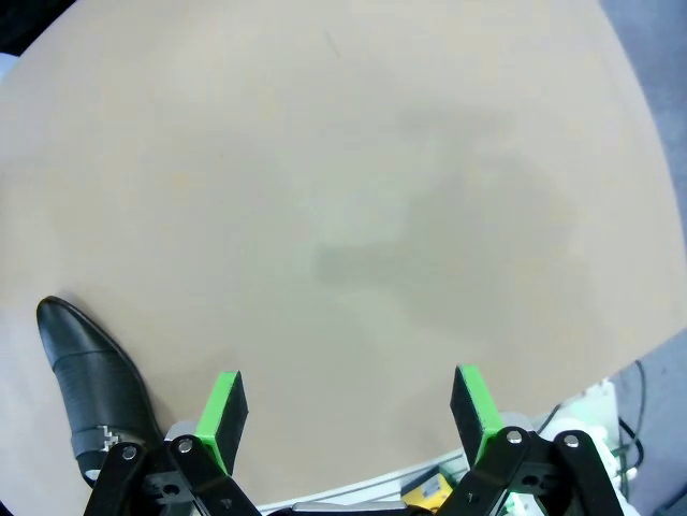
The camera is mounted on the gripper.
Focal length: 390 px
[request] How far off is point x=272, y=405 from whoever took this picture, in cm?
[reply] 34.5 cm.
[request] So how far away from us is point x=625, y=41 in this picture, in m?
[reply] 0.993 m.
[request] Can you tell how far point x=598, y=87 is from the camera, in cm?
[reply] 26.5 cm.
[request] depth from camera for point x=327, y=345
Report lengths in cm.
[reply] 32.8 cm.
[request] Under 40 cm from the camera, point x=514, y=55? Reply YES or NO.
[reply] YES.
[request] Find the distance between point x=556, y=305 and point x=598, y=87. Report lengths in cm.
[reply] 19.9 cm.
